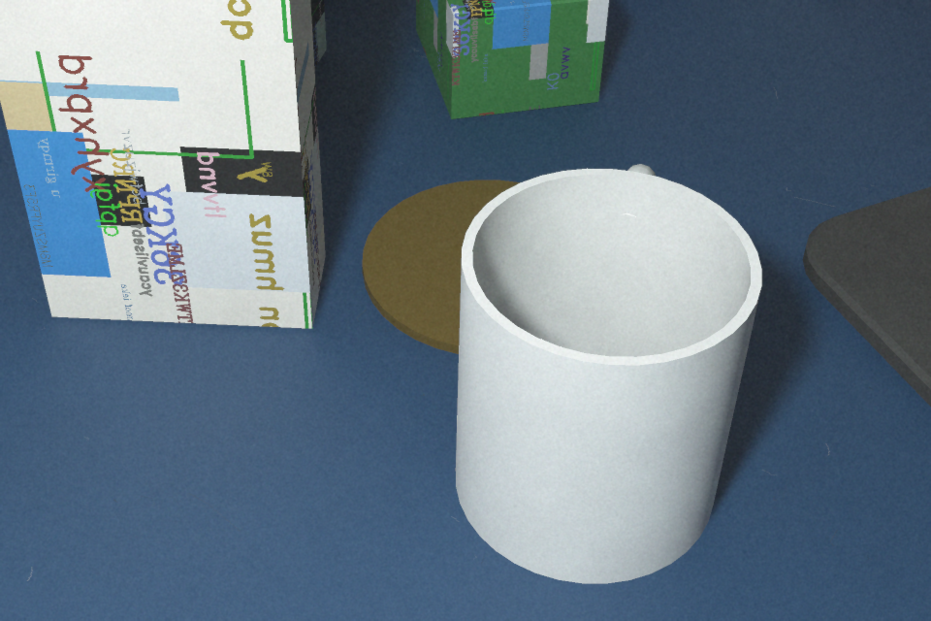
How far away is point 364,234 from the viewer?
53.6cm

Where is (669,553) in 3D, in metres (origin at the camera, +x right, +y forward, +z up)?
(0.061, 0.422, -0.072)

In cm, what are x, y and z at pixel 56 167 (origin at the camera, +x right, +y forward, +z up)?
(-13.1, 45.3, 4.6)

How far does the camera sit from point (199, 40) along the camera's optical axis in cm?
41.8

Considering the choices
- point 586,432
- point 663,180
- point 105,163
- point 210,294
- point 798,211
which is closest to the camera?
point 586,432

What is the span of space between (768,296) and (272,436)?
18.7cm

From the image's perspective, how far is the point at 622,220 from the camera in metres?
0.427

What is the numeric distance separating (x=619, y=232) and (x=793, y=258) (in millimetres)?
127

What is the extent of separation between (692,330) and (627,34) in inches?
9.69

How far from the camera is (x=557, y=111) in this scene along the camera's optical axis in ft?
1.964

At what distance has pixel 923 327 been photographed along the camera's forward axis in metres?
0.491

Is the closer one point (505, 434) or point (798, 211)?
point (505, 434)

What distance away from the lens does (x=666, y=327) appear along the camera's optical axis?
1.461 feet

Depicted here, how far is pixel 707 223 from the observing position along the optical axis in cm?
40.9

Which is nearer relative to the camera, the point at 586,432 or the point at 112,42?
the point at 586,432

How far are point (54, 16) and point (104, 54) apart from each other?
0.018 meters

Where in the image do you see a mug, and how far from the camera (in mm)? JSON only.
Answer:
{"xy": [593, 424], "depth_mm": 374}

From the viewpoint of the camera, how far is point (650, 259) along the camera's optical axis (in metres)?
0.433
